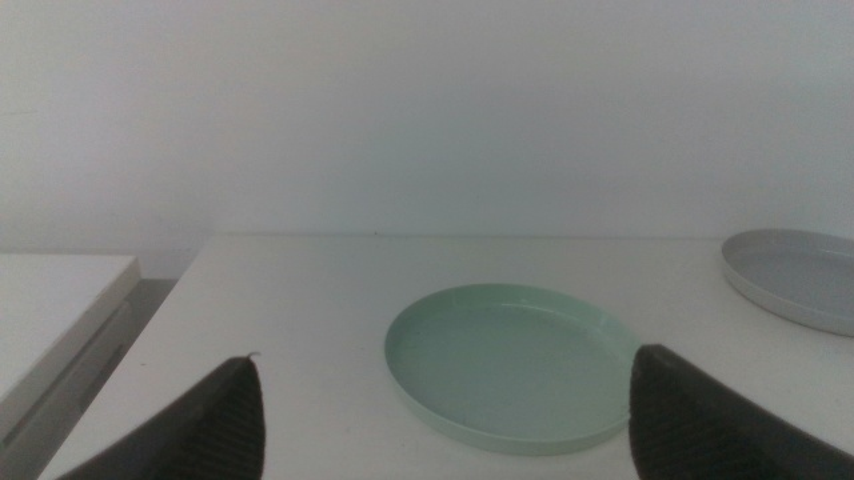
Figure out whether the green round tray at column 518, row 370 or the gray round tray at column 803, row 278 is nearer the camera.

The green round tray, it seems.

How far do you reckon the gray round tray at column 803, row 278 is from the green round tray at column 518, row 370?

~0.328m

